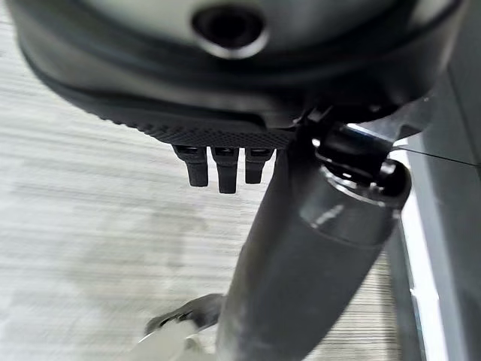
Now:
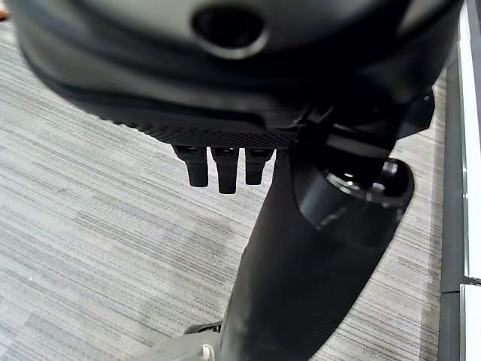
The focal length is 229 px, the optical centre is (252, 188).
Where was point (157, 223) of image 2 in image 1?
[120, 173]
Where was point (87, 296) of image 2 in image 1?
[73, 256]
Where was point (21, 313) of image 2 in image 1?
[5, 294]
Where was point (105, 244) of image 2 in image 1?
[71, 205]
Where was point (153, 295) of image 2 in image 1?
[142, 236]
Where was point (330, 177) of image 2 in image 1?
moved
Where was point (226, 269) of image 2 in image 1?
[205, 197]
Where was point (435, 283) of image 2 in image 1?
hidden
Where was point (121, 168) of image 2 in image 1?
[54, 125]
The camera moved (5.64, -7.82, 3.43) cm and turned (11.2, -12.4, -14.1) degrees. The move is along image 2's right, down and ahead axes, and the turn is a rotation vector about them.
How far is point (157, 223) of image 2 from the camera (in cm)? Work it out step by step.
Same point in image 1: (120, 173)
Lens distortion: small
With the camera's turn undone = (120, 173) rotated by (-11.2, 12.4, 14.1) degrees = (181, 194)
Parallax in y = 194 - 223 = -29 px
Pixels from centre = 194 - 188 = 6 px
Depth = (focal length * move down - pixels from centre * move ahead) / parallax = (229 * (-7.82) - 6 * 3.43) / (-29) = (-1790.78 - 20.58) / (-29) = -1811.36 / (-29) = 62.5 cm
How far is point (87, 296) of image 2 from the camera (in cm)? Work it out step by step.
Same point in image 1: (73, 256)
Lens distortion: small
With the camera's turn undone = (73, 256) rotated by (-11.2, 12.4, 14.1) degrees = (120, 257)
Parallax in y = 257 - 296 = -39 px
Pixels from centre = 257 - 188 = 69 px
Depth = (focal length * move down - pixels from centre * move ahead) / parallax = (229 * (-7.82) - 69 * 3.43) / (-39) = (-1790.78 - 236.67) / (-39) = -2027.45 / (-39) = 52.0 cm
